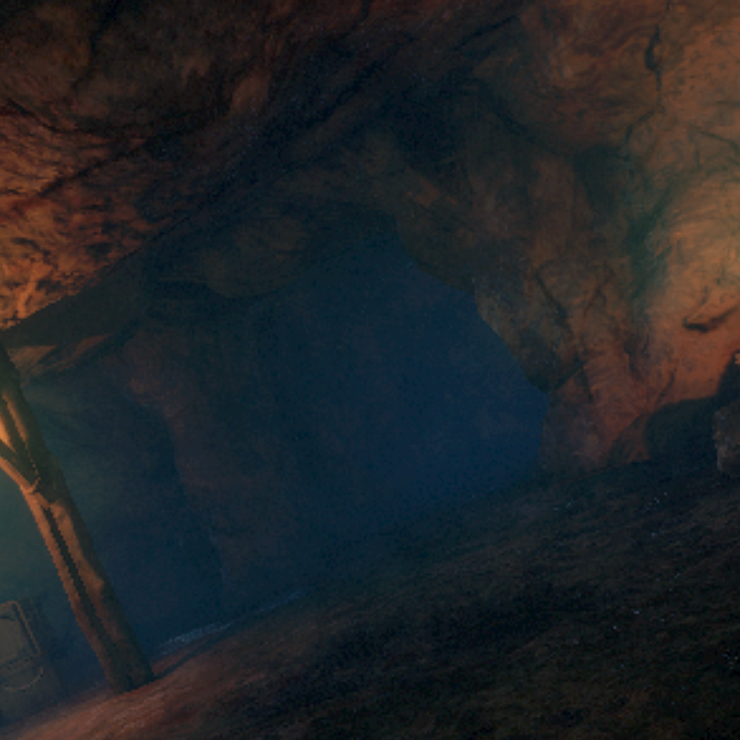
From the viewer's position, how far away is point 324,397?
55.6 ft

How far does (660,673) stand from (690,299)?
24.2ft

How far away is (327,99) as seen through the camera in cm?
932

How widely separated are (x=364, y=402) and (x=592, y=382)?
27.7ft

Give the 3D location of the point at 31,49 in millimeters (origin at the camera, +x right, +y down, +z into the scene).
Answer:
(-2324, -2110, 5806)

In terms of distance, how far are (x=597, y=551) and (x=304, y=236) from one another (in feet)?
23.1

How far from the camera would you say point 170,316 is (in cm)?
1299

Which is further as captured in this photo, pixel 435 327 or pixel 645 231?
pixel 435 327

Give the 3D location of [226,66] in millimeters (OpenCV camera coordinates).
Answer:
(-1124, -2206, 6567)

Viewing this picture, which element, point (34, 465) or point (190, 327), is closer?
point (34, 465)

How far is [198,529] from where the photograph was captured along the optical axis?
14.7 m

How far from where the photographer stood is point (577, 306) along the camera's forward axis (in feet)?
35.3

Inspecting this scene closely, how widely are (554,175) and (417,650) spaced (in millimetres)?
7167

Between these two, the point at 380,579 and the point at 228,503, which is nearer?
the point at 380,579

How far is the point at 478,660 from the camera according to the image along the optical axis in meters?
4.88

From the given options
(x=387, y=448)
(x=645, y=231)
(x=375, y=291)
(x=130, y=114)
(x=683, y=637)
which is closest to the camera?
(x=683, y=637)

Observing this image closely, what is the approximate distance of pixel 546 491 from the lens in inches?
415

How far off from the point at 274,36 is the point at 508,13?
3701mm

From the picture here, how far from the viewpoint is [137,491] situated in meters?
15.2

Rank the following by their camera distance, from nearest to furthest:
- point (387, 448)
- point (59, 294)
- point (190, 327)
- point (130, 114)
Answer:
point (130, 114) < point (59, 294) < point (190, 327) < point (387, 448)

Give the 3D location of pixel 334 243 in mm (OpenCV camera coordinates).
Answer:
(-611, -1834, 13172)

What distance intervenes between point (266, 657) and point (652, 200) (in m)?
7.12

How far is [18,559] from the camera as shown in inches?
593
